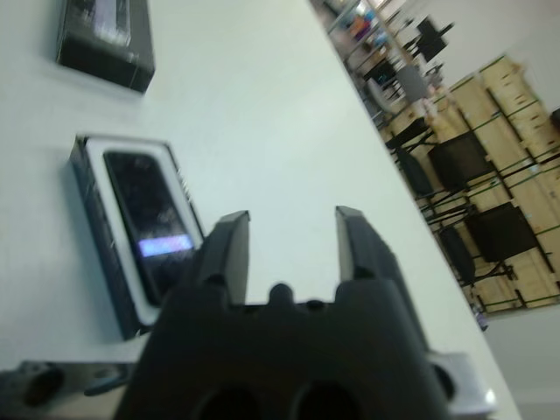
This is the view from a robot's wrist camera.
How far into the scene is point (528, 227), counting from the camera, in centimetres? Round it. 215 centimetres.
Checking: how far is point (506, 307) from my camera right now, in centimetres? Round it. 231 centimetres.
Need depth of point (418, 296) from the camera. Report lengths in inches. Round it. 15 inches.
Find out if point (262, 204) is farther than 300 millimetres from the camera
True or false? False.
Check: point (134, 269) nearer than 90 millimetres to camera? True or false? False.
